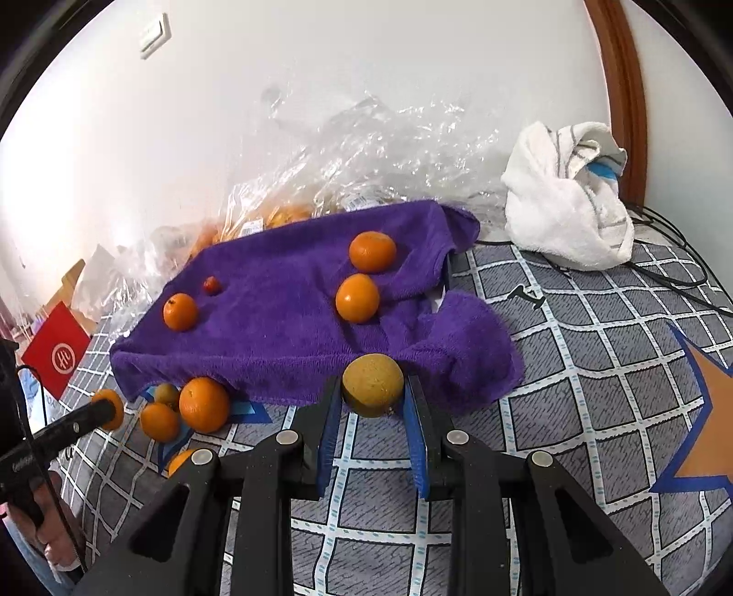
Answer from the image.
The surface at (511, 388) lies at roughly 5.5 in from the camera.
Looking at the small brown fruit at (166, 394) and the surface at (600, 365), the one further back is the small brown fruit at (166, 394).
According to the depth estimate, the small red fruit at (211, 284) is 11.7 in from the camera.
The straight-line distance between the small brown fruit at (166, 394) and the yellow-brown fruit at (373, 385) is 7.3 in.
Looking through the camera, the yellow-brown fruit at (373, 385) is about 4.4 in away.
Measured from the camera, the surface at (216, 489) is 2.2 in away.
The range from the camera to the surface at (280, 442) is 2.9 in.
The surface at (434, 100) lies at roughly 12.9 in from the camera.
